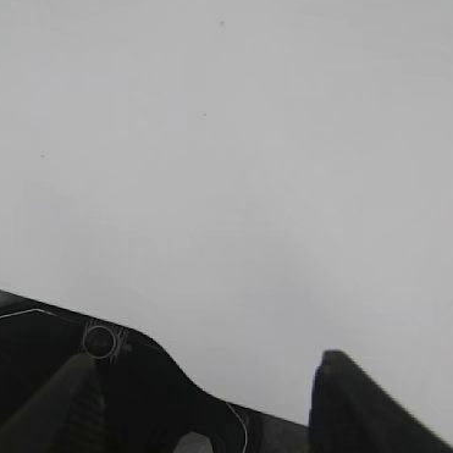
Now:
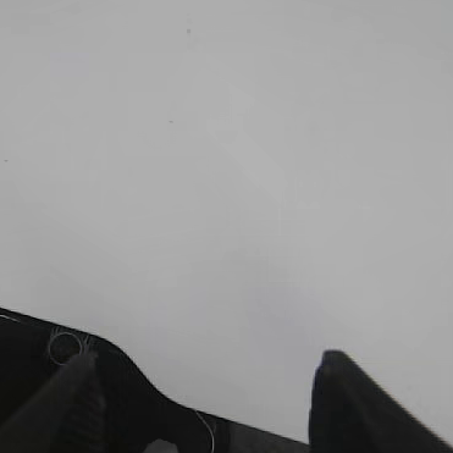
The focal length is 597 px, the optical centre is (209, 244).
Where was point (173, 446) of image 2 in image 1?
[206, 438]
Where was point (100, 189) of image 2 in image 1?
[132, 182]
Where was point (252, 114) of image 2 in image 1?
[283, 103]
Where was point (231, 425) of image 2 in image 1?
[263, 417]
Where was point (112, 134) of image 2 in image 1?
[143, 127]
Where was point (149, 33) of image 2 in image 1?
[179, 24]
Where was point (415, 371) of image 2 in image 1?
out of view
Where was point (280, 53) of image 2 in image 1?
[312, 40]
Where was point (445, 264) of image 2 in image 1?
out of view
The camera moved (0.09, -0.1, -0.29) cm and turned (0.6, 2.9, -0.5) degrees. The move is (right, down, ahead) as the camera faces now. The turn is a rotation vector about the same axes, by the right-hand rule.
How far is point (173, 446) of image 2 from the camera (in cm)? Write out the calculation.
Match in image 1: (206, 438)
Lens distortion: small
Without the rotation = (206, 438) rotated by (-0.6, -2.9, 0.5) degrees = (174, 445)
Disparity in x = 174 − 173 = 1 px, too small to triangulate
Depth by eye ≈ 92.7 cm
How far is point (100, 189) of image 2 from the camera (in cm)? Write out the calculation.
Match in image 1: (132, 182)
Lens distortion: small
Without the rotation = (132, 182) rotated by (-0.6, -2.9, 0.5) degrees = (102, 187)
Disparity in x = 102 − 100 = 2 px, too small to triangulate
Depth by eye ≈ 36.1 cm
